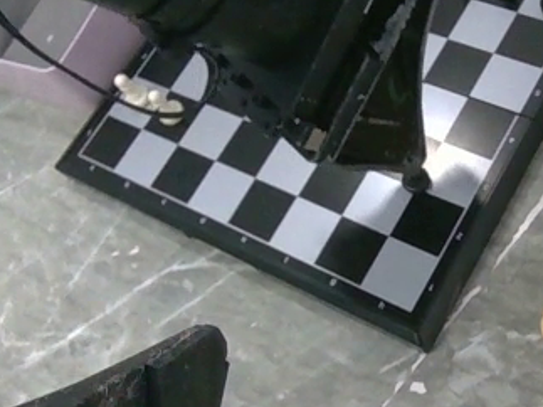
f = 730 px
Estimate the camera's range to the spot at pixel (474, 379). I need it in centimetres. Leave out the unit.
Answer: 36
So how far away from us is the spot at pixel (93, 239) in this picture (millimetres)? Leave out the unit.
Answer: 505
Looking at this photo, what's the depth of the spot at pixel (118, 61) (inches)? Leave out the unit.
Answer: 21
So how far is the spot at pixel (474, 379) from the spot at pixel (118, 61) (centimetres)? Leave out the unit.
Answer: 33
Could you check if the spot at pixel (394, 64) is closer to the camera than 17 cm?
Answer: No.
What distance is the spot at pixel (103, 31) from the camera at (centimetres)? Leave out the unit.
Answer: 53
